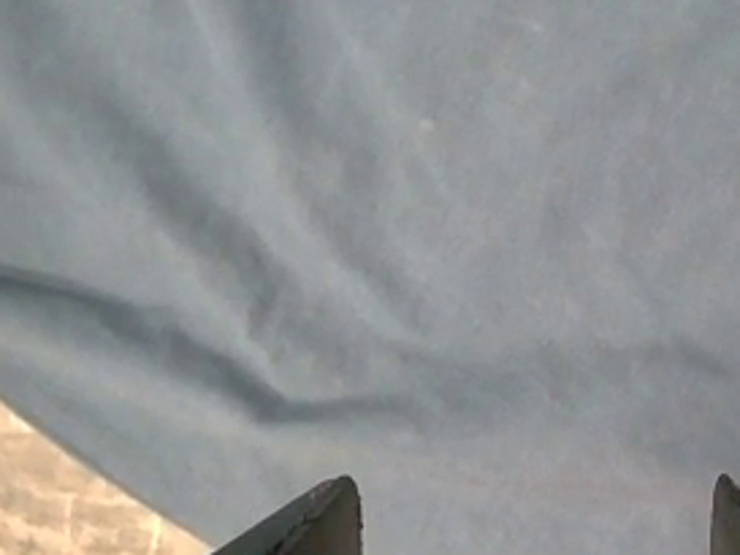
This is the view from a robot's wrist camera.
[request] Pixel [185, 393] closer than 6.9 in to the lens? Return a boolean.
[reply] false
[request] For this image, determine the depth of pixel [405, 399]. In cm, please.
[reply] approx. 26.9 cm
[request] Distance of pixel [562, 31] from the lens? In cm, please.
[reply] approx. 21.7 cm
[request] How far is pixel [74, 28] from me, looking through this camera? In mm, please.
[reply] approx. 282 mm
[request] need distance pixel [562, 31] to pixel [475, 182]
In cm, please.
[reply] approx. 3.9 cm
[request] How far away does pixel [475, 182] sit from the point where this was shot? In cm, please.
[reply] approx. 23.9 cm
